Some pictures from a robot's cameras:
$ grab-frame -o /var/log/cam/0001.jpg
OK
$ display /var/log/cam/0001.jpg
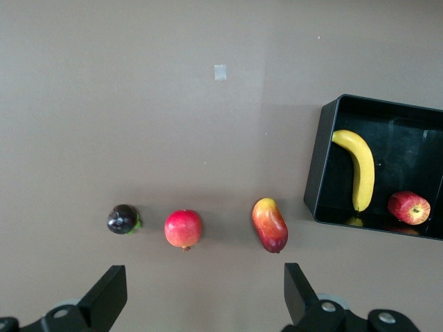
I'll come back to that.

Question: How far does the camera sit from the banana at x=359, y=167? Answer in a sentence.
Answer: The distance between the lens and the banana at x=359, y=167 is 557 millimetres.

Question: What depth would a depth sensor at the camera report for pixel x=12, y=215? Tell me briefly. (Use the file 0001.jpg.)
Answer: Pixel x=12, y=215 is at a depth of 600 millimetres.

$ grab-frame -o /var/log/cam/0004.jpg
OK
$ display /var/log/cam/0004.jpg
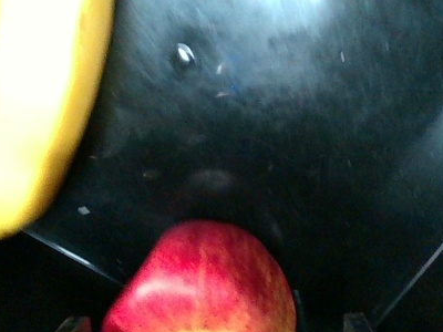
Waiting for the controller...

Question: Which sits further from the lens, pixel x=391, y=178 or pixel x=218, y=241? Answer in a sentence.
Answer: Measured from the camera, the farther of pixel x=218, y=241 and pixel x=391, y=178 is pixel x=391, y=178.

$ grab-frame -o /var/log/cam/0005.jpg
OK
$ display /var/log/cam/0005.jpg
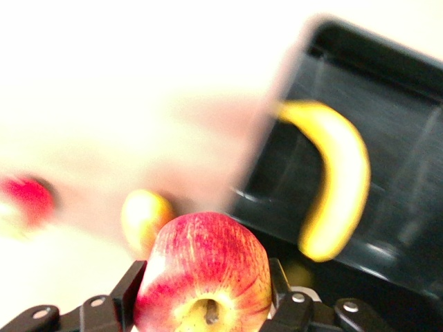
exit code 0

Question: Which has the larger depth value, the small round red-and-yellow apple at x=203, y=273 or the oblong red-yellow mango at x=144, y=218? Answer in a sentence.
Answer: When the small round red-and-yellow apple at x=203, y=273 and the oblong red-yellow mango at x=144, y=218 are compared by camera distance, the farther is the oblong red-yellow mango.

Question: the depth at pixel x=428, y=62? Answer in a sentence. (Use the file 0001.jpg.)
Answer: From where the picture was taken, pixel x=428, y=62 is about 555 millimetres away.

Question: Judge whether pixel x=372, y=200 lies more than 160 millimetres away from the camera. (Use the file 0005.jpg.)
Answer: Yes

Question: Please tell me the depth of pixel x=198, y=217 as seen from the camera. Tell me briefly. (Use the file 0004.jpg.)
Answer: In camera coordinates, pixel x=198, y=217 has a depth of 202 millimetres.

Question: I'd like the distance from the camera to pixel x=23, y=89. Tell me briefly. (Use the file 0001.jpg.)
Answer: In camera coordinates, pixel x=23, y=89 has a depth of 558 millimetres.

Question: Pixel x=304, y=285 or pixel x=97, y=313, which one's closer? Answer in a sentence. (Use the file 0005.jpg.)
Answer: In the comparison between pixel x=97, y=313 and pixel x=304, y=285, the closer to the camera is pixel x=97, y=313.

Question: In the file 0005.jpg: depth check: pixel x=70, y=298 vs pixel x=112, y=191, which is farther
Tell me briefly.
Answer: For pixel x=70, y=298 versus pixel x=112, y=191, the deeper object is pixel x=70, y=298.

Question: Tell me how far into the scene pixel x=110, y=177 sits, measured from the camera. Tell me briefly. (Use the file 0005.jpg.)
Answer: In camera coordinates, pixel x=110, y=177 has a depth of 348 millimetres.

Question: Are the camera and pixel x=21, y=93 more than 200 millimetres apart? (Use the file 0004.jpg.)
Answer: No

